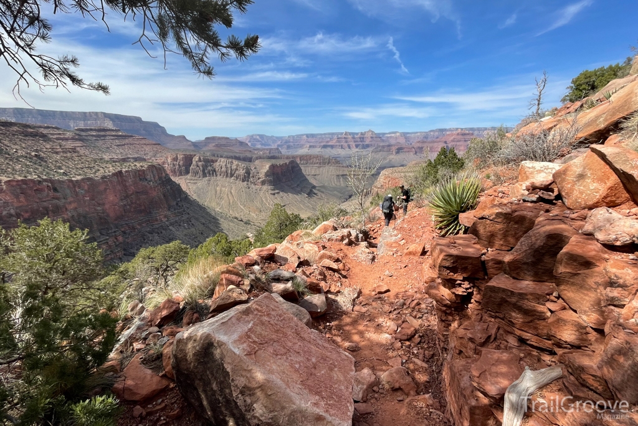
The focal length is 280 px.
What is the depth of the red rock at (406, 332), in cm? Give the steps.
Endpoints: (409, 323), (397, 339)
Physical size ≈ 32.1 cm
Size in the image = sqrt((409 - 397)^2 + (339 - 323)^2) = 20 px
Distance from the camera = focal length * physical size / size in the image = 280 * 32.1 / 20 = 449.4 cm
